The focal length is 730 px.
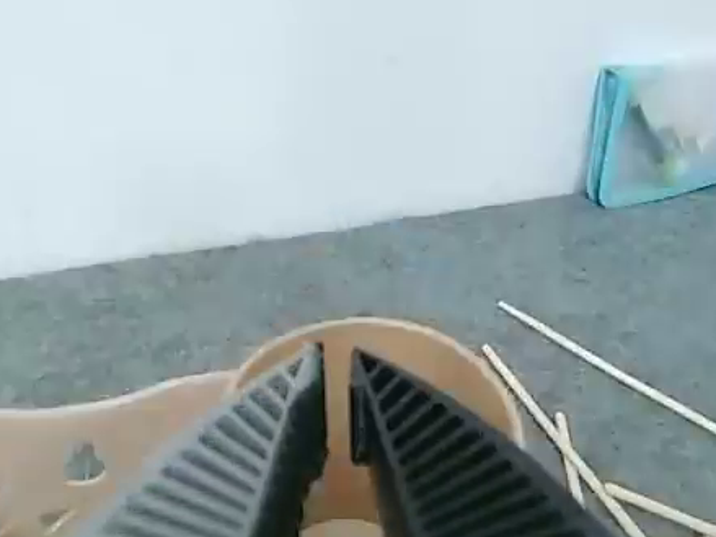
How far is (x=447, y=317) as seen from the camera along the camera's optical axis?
19.10 inches

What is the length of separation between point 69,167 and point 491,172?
1.076 ft

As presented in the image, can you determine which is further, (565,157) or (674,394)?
(565,157)

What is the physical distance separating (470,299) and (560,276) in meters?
0.077

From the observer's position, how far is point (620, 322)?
1.625 ft

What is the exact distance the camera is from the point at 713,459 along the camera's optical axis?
409mm

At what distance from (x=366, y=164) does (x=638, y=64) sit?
0.826 ft

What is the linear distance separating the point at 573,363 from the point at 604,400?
32 millimetres

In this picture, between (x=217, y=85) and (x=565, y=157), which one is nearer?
(x=217, y=85)

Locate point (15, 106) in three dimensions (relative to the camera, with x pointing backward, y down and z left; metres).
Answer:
(-0.447, -0.096, 0.202)

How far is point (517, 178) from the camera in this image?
633mm

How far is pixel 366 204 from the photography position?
0.587 meters

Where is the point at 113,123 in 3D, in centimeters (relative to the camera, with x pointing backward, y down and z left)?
(-47.4, -9.2, 15.5)

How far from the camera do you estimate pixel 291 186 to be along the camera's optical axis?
551 mm

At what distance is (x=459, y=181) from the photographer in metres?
0.611

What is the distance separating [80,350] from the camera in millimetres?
435

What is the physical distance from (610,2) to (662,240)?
7.70 inches

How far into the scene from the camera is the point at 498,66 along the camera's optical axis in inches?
22.24

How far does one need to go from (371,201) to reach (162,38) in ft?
0.669

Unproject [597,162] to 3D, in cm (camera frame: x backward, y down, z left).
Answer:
(-64.5, -9.5, -21.5)
